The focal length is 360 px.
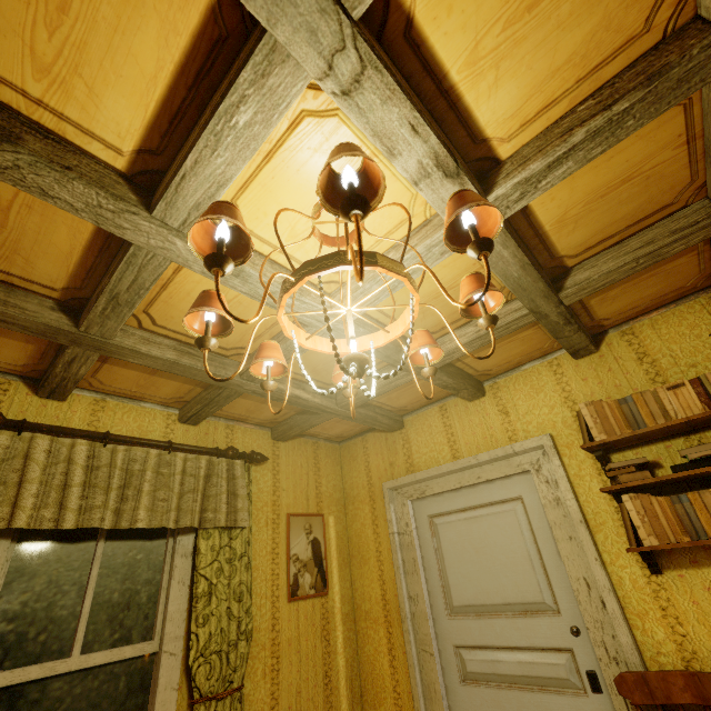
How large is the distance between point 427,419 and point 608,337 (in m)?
1.52

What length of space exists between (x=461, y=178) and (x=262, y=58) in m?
0.70

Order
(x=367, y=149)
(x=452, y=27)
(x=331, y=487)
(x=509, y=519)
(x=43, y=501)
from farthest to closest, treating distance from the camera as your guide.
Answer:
(x=331, y=487) → (x=509, y=519) → (x=43, y=501) → (x=367, y=149) → (x=452, y=27)

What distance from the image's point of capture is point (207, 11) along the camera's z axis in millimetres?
890

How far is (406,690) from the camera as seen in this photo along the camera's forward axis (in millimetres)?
2646

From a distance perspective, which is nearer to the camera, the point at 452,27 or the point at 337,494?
the point at 452,27

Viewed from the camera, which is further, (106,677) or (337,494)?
(337,494)

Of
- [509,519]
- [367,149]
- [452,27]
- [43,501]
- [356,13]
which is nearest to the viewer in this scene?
[356,13]

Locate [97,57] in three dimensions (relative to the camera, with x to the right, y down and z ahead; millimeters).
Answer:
(-683, -789, 940)

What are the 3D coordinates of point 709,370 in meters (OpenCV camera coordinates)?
(2.04, 0.09, 2.05)

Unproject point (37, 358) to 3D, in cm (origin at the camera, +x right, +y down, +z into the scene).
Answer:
(-182, 2, 203)

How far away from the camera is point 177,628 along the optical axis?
7.13ft

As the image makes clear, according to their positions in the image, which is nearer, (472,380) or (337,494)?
(472,380)

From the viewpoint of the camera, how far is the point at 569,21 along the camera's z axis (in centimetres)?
99

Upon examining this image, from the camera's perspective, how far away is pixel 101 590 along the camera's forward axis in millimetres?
2082

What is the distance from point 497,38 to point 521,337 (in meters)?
1.78

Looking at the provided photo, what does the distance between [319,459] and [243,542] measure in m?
1.19

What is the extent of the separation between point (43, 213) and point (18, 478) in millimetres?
1403

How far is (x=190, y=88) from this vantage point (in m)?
1.02

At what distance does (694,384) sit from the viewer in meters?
1.89

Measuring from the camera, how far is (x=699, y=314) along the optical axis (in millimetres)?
2154

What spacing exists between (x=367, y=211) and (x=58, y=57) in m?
0.95

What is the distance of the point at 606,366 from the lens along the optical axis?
241 centimetres
